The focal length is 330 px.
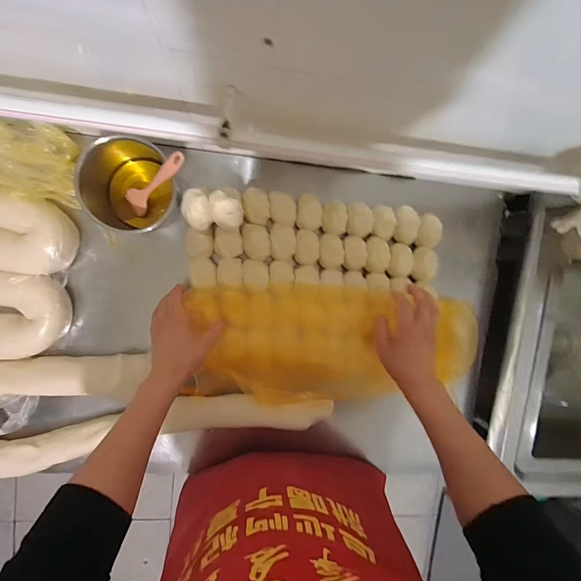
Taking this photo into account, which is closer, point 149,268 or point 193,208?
point 193,208

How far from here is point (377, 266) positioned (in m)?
0.61

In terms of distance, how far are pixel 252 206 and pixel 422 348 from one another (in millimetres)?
356

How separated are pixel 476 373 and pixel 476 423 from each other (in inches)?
5.81

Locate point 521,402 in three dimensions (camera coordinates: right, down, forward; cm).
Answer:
(44.3, 21.6, 64.0)

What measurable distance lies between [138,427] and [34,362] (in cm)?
27.3

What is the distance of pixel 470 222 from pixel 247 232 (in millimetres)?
453

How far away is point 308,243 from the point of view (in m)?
0.58

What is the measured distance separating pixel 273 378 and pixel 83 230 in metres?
0.42

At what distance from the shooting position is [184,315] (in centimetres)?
50.8

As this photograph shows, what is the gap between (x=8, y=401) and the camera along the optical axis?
56.5cm

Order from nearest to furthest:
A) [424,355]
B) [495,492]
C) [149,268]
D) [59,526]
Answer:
[59,526]
[495,492]
[424,355]
[149,268]

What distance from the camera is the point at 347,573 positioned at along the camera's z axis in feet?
0.93

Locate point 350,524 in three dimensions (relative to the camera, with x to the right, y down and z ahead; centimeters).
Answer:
(7.5, 29.3, 41.6)

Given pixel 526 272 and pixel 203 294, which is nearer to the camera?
pixel 203 294

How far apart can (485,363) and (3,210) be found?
975 millimetres

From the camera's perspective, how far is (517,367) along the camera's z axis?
642 mm

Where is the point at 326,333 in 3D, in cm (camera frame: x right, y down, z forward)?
(6.4, 7.7, 59.5)

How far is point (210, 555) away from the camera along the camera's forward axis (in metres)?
0.36

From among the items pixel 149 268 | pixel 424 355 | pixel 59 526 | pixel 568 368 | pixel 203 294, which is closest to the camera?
pixel 59 526

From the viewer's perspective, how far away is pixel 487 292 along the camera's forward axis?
0.69 m

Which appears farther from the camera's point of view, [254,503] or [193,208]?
[193,208]

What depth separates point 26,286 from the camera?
0.52 metres
